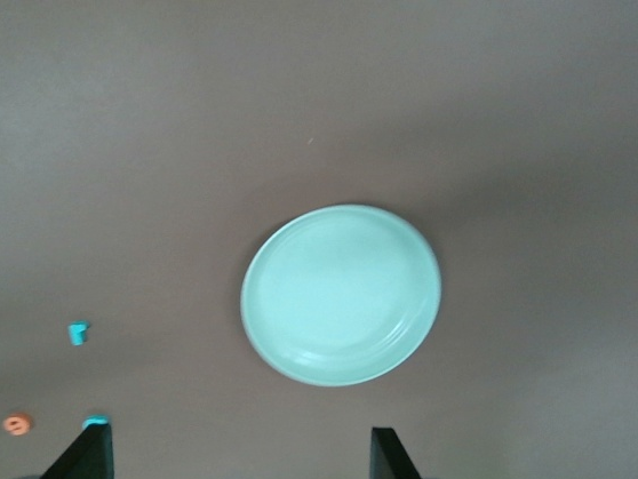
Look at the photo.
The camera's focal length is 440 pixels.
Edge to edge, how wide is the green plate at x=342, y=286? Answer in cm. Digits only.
20.1
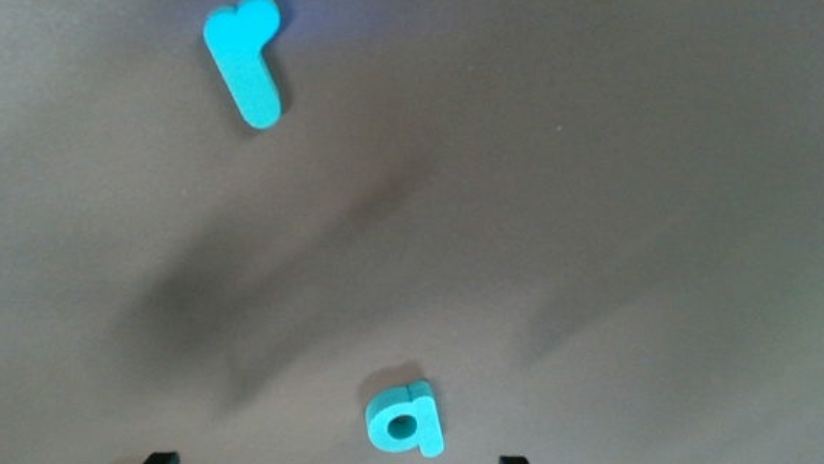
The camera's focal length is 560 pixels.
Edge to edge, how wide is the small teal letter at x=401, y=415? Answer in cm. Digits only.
2.4
